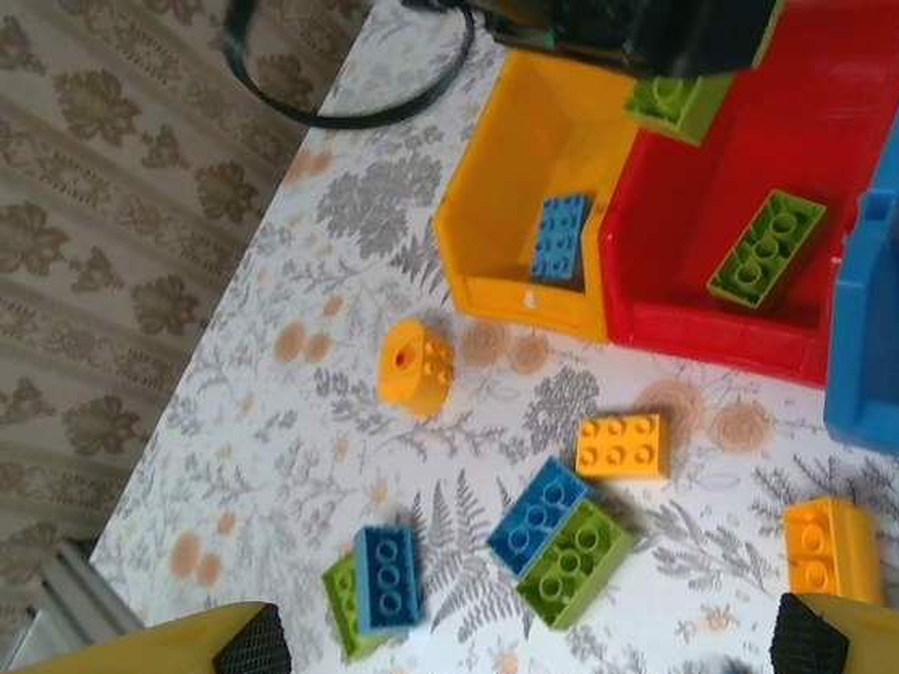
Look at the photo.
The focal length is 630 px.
<question>Ignoring the half of the frame that the green brick at (768, 246) is in, which half remains to look at, left or right?</question>
<answer>left</answer>
<question>To keep the orange brick at (623, 448) in view, which half of the photo should you cover, the right or left?</question>
<answer>left</answer>
<question>Tap the green brick at (768, 246) on its right side, camera view. Does the green brick at (768, 246) end up farther or closer, relative to the orange brick at (623, 448)?</question>
<answer>closer</answer>
